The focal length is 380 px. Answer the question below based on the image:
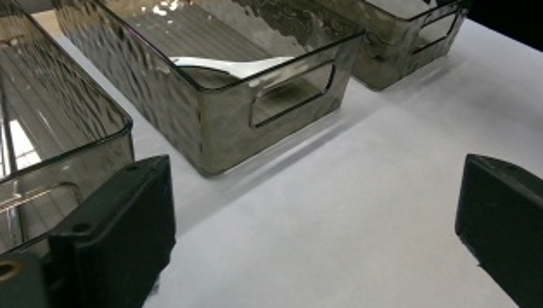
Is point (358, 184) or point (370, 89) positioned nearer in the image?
point (358, 184)

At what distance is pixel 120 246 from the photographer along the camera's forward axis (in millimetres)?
71

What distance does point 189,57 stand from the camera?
343mm

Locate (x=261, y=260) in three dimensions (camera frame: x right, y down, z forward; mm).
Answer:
(-5, 64, 226)

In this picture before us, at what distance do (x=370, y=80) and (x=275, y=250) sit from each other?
0.207 m

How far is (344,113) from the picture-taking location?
0.336 meters

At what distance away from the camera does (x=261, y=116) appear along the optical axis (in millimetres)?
316

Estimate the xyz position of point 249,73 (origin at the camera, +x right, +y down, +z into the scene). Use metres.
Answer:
(-0.019, -0.072, 0.337)

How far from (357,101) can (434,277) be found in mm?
177

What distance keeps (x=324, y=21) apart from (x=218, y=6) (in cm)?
15.8

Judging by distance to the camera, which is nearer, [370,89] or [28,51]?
[28,51]

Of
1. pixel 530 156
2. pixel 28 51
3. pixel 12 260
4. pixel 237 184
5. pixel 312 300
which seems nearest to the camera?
pixel 12 260

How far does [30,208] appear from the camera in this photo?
0.232 metres

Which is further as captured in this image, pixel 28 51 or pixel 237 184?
pixel 28 51

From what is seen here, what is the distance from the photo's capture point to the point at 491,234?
0.084 metres

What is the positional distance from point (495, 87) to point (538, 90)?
5.4 centimetres

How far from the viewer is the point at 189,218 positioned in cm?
24.2

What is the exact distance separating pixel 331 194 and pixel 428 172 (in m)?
0.088

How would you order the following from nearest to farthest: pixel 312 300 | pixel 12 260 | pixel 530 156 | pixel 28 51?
1. pixel 12 260
2. pixel 312 300
3. pixel 28 51
4. pixel 530 156

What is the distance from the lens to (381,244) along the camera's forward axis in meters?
0.243

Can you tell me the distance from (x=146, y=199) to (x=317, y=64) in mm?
205

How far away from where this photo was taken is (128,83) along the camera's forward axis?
0.978 ft

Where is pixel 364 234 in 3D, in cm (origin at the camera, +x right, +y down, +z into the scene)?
(6.1, 5.3, 24.7)
